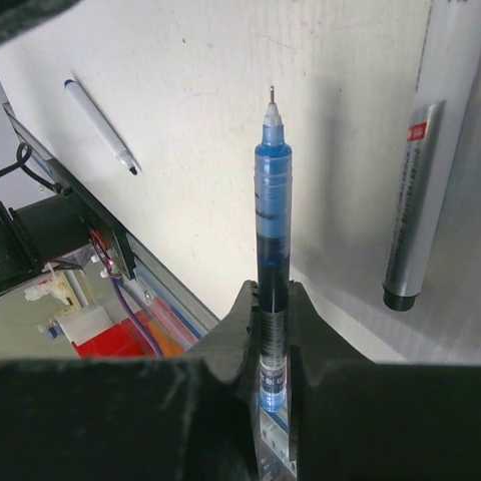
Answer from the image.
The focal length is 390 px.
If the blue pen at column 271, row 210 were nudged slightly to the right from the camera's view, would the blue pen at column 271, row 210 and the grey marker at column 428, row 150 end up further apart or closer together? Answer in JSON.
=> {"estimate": "closer together"}
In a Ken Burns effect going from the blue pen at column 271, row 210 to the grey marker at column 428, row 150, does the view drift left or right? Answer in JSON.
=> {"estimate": "right"}
